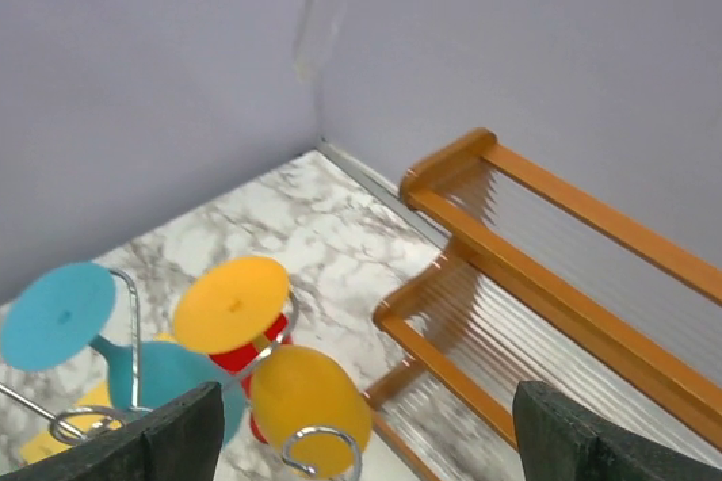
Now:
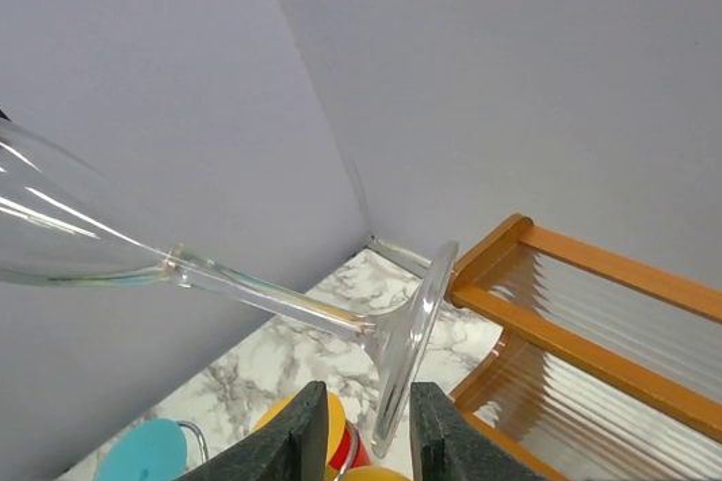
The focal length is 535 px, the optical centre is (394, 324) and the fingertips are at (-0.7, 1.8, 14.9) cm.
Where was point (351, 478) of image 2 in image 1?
[284, 355]
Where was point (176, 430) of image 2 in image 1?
[108, 277]
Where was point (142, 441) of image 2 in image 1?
[67, 283]
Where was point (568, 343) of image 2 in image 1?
[512, 257]
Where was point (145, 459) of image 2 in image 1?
[68, 302]
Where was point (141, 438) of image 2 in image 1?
[66, 280]
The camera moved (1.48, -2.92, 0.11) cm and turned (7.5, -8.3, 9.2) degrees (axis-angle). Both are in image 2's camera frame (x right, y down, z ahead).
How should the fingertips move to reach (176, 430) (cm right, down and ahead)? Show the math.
Match in image 1: (108, 277)
Lens distortion: small
With the camera's turn undone = (108, 277) rotated by (-7.5, 8.3, -9.2) degrees = (202, 385)
Disparity in y = 385 − 430 = -45 px
Pixels from centre = 385 − 324 = 61 px
Depth = (focal length × move down − pixels from centre × move ahead) ÷ disparity = (535 × (-2.92) − 61 × 0.11) ÷ (-45) = (-1562.2 − 6.71) ÷ (-45) = -1568.91 ÷ (-45) = 34.9 cm
Right of the camera = (x − centre x) × depth ÷ focal length = (176 − 394) × 34.9 ÷ 535 = -14.2 cm
Down from the camera = (y − centre y) × depth ÷ focal length = (430 − 324) × 34.9 ÷ 535 = 6.9 cm
From the fingertips = (right, down, depth) − fingertips = (-14.2, 6.9, 34.9) − (-0.7, 1.8, 14.9) = (-13.5, 5.1, 20.0) cm
Would closing now pinch that exact spot? no
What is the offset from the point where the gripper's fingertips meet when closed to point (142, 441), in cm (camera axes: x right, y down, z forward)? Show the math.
Match in image 1: (67, 283)
Lens distortion: small
With the camera's turn undone = (67, 283) rotated by (-7.5, 8.3, -9.2) degrees = (167, 397)
Disparity in y = 397 − 441 = -44 px
Pixels from centre = 397 − 324 = 73 px
Depth = (focal length × move down − pixels from centre × move ahead) ÷ disparity = (535 × (-2.92) − 73 × 0.11) ÷ (-44) = (-1562.2 − 8.03) ÷ (-44) = -1570.23 ÷ (-44) = 35.7 cm
Right of the camera = (x − centre x) × depth ÷ focal length = (142 − 394) × 35.7 ÷ 535 = -16.8 cm
Down from the camera = (y − centre y) × depth ÷ focal length = (441 − 324) × 35.7 ÷ 535 = 7.8 cm
From the fingertips = (right, down, depth) − fingertips = (-16.8, 7.8, 35.7) − (-0.7, 1.8, 14.9) = (-16.1, 6.0, 20.8) cm
Would closing now pinch that exact spot? no
